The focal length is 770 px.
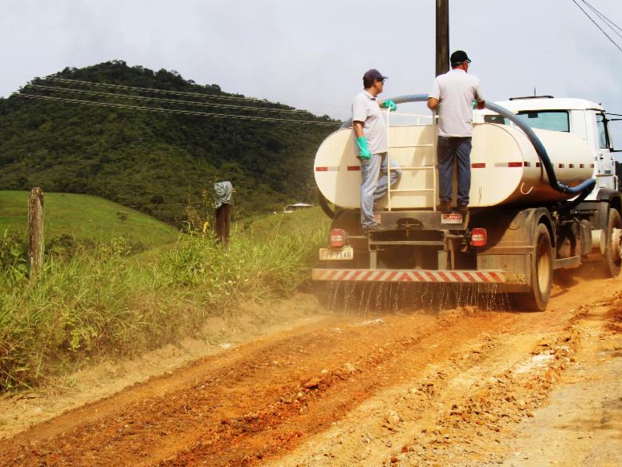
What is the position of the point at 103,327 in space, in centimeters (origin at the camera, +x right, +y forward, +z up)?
(-194, 722, -87)

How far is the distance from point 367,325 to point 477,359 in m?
2.35

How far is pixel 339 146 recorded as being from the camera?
398 inches

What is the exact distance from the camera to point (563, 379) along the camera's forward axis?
233 inches

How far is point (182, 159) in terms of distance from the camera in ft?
190

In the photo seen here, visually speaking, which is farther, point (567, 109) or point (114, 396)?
point (567, 109)

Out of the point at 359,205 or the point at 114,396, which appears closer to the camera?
the point at 114,396

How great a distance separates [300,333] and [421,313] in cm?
197

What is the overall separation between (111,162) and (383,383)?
184 feet

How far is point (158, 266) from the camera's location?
9439 mm

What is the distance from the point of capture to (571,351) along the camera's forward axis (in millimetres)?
6904

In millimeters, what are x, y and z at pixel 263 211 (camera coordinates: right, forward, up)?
(-2302, 37627, 1054)

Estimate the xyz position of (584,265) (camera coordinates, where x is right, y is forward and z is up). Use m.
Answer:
(5.04, 14.18, -0.59)

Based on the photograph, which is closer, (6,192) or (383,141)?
(383,141)

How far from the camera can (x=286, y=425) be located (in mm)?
5210

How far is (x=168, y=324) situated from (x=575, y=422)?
445 centimetres

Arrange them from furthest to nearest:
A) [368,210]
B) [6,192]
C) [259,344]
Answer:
[6,192]
[368,210]
[259,344]

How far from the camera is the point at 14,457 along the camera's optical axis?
16.3 feet

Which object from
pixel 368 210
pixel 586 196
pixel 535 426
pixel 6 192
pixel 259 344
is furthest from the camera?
pixel 6 192

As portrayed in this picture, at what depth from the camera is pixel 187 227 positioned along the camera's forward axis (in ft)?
33.5

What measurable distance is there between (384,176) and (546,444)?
5.76 metres

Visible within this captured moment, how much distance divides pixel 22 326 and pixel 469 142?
545cm

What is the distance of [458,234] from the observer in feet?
31.9
